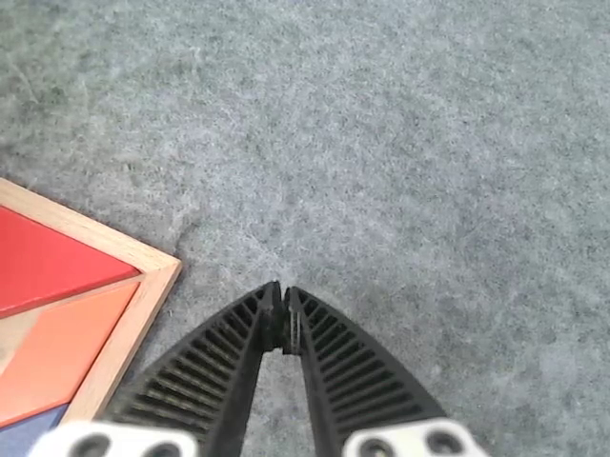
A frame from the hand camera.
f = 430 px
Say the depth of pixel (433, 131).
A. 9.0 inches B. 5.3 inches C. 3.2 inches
A. 9.0 inches
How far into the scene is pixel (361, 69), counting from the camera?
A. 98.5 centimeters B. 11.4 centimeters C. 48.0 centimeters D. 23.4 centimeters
D. 23.4 centimeters
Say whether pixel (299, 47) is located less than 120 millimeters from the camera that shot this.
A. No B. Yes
A. No
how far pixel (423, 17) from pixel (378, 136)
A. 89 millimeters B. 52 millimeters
A. 89 millimeters
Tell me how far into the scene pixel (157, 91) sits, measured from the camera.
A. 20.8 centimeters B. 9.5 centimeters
A. 20.8 centimeters
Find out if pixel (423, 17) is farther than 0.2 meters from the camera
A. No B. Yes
B. Yes
